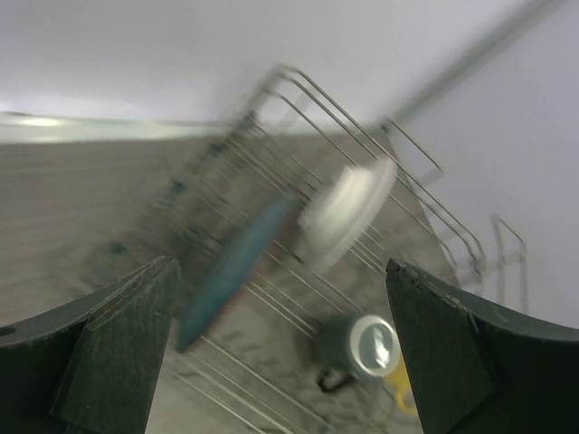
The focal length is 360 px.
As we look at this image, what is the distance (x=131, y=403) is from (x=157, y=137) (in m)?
0.54

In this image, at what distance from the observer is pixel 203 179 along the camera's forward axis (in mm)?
583

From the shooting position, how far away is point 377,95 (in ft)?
2.64

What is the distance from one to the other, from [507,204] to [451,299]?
795mm

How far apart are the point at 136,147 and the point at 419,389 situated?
1.780 feet

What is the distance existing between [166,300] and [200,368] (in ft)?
1.25

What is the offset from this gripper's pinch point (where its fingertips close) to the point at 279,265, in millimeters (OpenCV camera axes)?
(-15, 58, 435)

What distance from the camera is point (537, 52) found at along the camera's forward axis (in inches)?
26.83

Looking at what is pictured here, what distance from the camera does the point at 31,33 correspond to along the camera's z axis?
384 mm

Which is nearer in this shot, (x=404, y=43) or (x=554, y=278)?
(x=404, y=43)

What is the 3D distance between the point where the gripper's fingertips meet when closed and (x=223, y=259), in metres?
0.19

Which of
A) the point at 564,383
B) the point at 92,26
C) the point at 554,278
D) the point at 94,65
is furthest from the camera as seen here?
the point at 554,278

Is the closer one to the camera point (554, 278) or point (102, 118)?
point (102, 118)

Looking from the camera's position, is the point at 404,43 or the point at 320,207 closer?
the point at 320,207

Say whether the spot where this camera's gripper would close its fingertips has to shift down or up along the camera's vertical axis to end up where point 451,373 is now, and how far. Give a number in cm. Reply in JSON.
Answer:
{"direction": "down", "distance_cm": 2.2}

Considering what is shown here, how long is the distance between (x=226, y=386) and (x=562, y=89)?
0.78m

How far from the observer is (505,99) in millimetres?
737

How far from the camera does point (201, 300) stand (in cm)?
31.0

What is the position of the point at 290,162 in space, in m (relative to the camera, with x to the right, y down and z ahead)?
(0.001, -0.112, 0.702)

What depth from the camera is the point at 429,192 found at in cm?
85.0

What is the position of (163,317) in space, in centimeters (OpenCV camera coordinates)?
(-4.6, 3.6, 12.9)

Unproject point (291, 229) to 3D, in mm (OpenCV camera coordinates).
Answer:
(2, 17, 609)

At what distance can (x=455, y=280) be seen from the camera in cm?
83.5

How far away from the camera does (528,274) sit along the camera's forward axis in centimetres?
75.0

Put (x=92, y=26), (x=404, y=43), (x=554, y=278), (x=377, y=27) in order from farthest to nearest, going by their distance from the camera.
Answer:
(x=554, y=278) → (x=404, y=43) → (x=377, y=27) → (x=92, y=26)

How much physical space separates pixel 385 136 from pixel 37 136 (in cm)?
76.5

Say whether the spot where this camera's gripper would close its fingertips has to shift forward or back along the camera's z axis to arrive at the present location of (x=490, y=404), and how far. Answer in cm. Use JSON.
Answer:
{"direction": "back", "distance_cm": 7.5}
